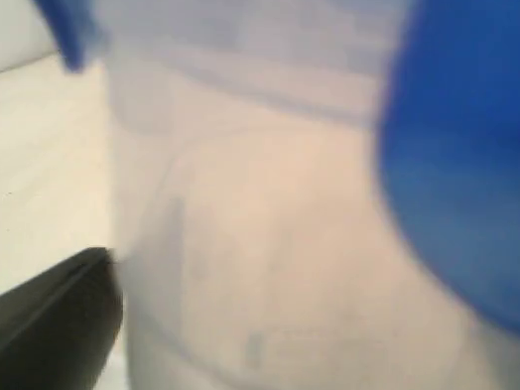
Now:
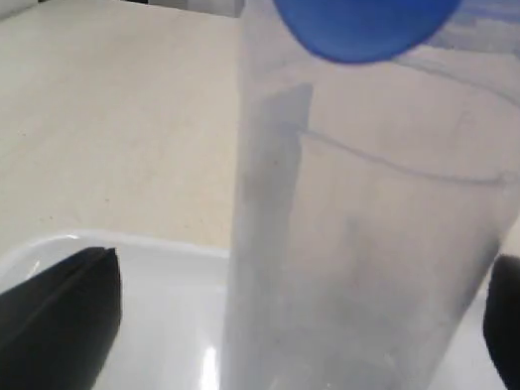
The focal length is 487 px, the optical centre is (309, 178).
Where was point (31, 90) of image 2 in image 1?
[43, 140]
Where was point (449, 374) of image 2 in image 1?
out of view
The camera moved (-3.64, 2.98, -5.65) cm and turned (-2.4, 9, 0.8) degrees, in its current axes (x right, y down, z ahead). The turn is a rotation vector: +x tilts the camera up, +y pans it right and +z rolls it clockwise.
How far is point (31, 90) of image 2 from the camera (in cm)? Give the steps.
In image 1: (43, 140)
Lens distortion: small
Corrected for the turn = (43, 140) rotated by (2.4, -9, -0.8) degrees = (-69, 119)
Parallax in x = -69 - 31 = -100 px
Pixels from centre = -69 - 309 = -378 px
Depth = (focal length * move right - pixels from centre * move ahead) / parallax = (487 * (-3.64) - (-378) * (-5.65)) / (-100) = (-1772.68 - 2135.7) / (-100) = -3908.38 / (-100) = 39.1 cm
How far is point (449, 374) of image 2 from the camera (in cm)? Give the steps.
In image 1: out of view, so can't triangulate
Depth by eye ≈ 20.7 cm
